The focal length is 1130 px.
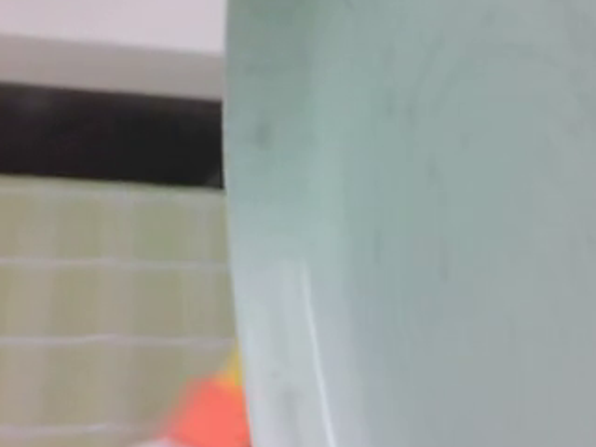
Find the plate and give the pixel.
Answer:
(567, 108)

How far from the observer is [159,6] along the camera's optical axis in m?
0.642

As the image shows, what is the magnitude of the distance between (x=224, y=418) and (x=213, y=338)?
5.2 centimetres

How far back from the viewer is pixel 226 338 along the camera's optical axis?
0.505 meters

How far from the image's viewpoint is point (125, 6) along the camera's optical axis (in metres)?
0.637

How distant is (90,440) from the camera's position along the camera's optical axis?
0.461 meters

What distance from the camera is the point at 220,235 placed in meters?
0.547

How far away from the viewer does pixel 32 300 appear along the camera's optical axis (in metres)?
0.505

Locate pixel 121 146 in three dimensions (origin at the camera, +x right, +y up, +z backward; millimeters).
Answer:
(-92, 41, -591)

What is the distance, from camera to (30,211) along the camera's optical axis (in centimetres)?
54.1

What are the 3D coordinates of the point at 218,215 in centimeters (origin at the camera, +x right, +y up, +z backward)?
(-3.9, 0.4, -55.6)

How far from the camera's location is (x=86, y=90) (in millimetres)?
619
